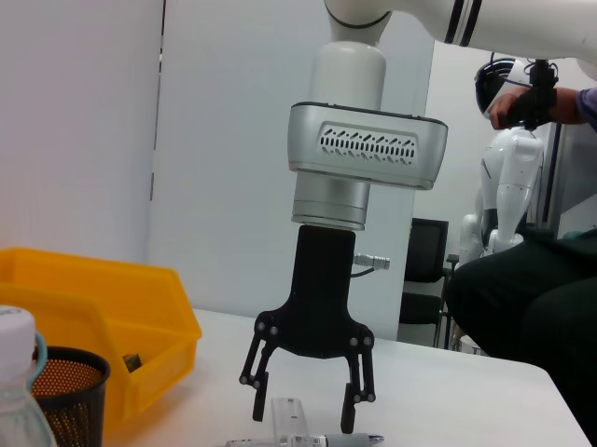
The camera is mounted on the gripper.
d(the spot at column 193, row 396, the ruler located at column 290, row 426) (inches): 4.2
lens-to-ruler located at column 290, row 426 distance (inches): 20.4
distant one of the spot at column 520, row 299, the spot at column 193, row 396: spot at column 520, row 299
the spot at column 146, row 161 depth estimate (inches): 34.2
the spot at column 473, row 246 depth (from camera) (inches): 88.8
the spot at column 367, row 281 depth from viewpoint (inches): 32.5
